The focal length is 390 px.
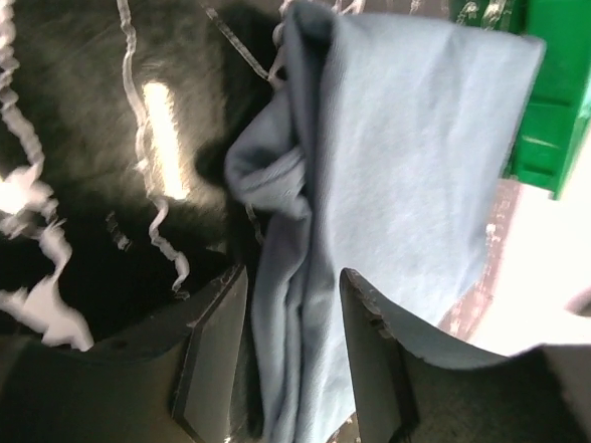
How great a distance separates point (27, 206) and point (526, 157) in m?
0.555

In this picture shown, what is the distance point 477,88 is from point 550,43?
218 mm

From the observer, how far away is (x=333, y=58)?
12.0 cm

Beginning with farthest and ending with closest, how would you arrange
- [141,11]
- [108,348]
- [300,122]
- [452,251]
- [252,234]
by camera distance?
[452,251], [252,234], [300,122], [141,11], [108,348]

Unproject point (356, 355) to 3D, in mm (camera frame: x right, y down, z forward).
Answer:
(18, 40, 118)

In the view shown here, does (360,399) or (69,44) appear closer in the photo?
(69,44)

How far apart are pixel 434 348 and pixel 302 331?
9.6 cm

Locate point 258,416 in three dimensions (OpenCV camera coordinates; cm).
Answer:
(-1.9, 10.1, 20.0)

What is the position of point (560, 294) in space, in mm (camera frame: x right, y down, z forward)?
(522, 145, 762)

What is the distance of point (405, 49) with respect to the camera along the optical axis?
154mm

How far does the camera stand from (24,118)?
0.274 ft

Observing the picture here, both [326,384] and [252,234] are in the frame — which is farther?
[326,384]

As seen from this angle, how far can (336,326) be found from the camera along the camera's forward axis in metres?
0.170

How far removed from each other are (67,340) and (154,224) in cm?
3.9

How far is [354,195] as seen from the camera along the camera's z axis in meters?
0.158

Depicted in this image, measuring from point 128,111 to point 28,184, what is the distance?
0.029 meters

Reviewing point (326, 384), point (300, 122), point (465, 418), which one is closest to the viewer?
point (465, 418)

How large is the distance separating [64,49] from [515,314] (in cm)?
94.9

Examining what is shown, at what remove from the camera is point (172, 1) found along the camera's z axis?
0.331ft

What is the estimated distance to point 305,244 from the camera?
5.66 inches

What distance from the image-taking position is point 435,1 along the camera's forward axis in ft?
0.703

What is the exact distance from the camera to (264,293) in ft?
0.513

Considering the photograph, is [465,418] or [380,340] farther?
[380,340]
